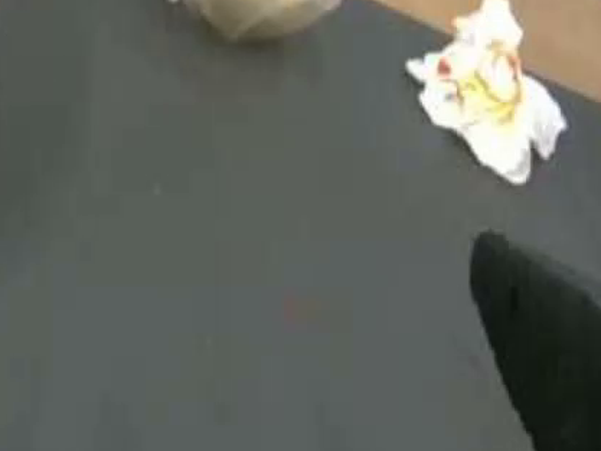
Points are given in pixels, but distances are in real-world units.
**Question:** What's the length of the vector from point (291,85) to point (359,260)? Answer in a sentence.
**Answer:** I'd say 10.3 cm.

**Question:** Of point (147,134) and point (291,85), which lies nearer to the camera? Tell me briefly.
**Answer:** Should be point (147,134).

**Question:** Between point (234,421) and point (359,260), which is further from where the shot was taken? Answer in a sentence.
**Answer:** Point (359,260) is the farther one.

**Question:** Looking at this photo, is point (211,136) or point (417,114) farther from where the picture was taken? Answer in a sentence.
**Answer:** Point (417,114), it's more distant.

